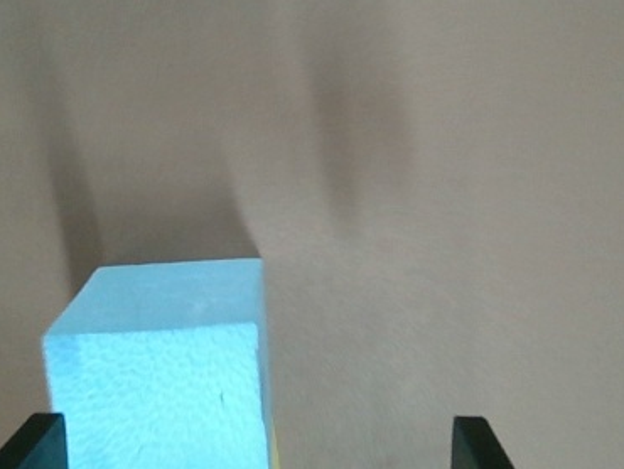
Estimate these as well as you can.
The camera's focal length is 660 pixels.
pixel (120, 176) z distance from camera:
22.6 cm.
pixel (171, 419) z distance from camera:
17.7 cm.
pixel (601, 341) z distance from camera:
25.3 cm.
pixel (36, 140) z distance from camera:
22.2 cm.
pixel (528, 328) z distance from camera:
25.0 cm.
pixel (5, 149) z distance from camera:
22.2 cm.
